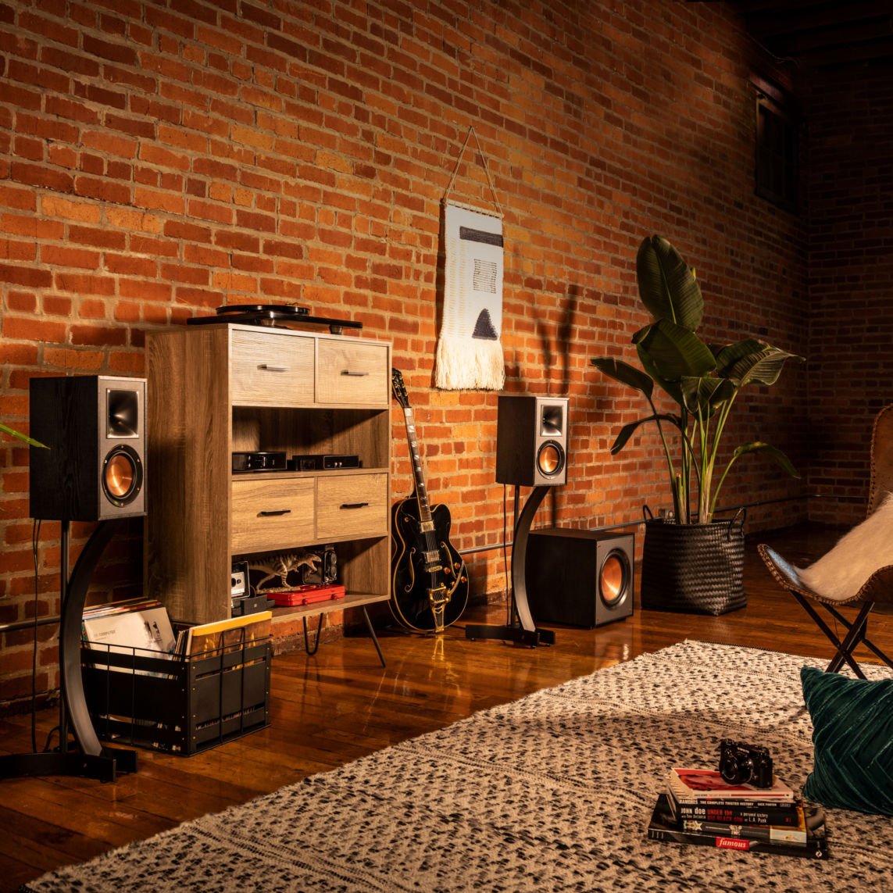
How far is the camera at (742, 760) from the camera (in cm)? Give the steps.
Edge pixels: (718, 763), (773, 763)
Physical span: about 11.5 cm
Span in the image = 773 - 718 = 55 px
Focal length: about 1050 px
Depth = focal length * physical span / span in the image = 1050 * 11.5 / 55 = 219.5 cm
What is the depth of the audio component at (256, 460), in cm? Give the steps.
Edge pixels: (231, 462), (287, 460)
Physical span: about 17.6 cm
Span in the image = sqrt((287 - 231)^2 + (462 - 460)^2) = 56 px
Depth = focal length * physical span / span in the image = 1050 * 17.6 / 56 = 330.0 cm
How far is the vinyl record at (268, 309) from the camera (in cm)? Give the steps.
Edge pixels: (215, 309), (309, 309)
Physical span: about 29.7 cm
Span in the image = 309 - 215 = 94 px
Depth = focal length * physical span / span in the image = 1050 * 29.7 / 94 = 331.8 cm
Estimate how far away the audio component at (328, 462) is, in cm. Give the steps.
Edge pixels: (287, 463), (361, 461)
Physical span: about 25.4 cm
Span in the image = sqrt((361 - 287)^2 + (463 - 461)^2) = 74 px
Depth = focal length * physical span / span in the image = 1050 * 25.4 / 74 = 360.4 cm
